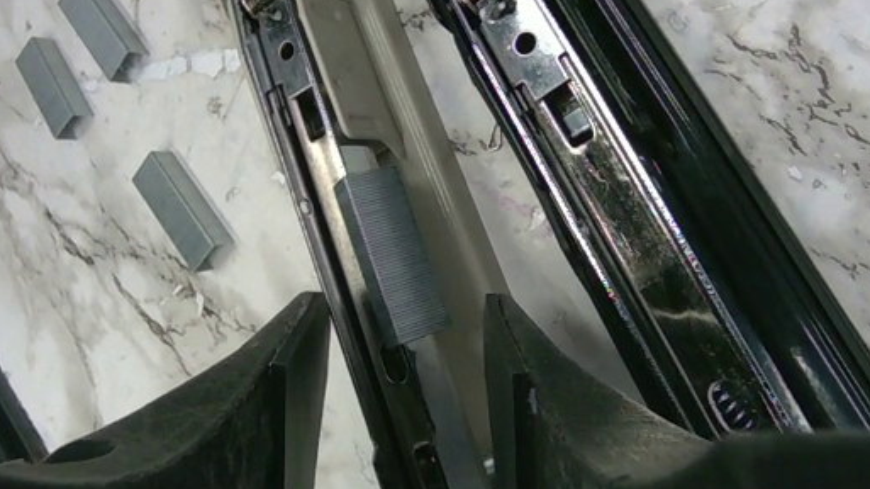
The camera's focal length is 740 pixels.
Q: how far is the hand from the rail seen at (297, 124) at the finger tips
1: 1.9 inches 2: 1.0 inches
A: 1: 1.9 inches
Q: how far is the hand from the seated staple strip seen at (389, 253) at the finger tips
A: 0.5 inches
